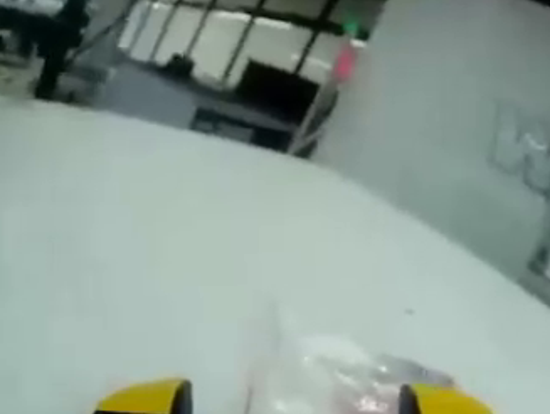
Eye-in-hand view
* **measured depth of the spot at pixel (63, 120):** 38.7cm
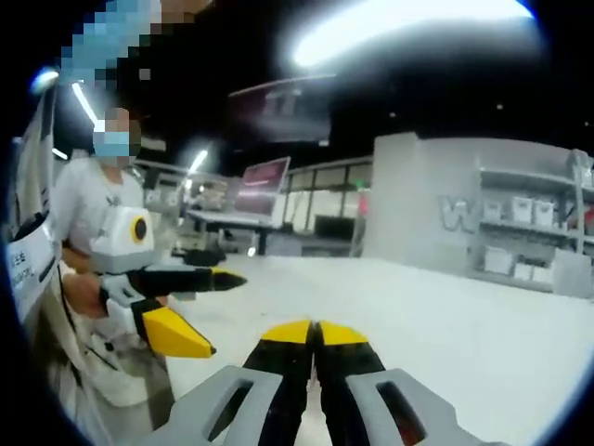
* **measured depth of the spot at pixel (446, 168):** 204.6cm
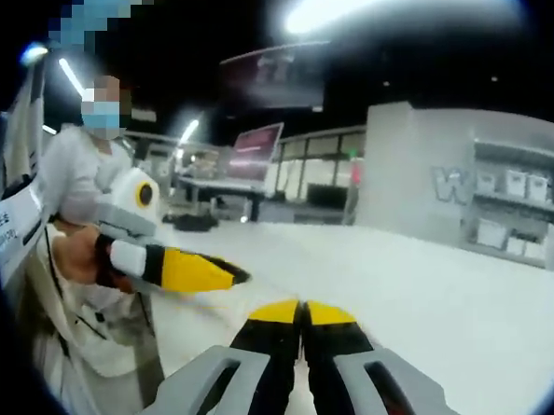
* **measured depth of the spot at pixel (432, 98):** 180.9cm
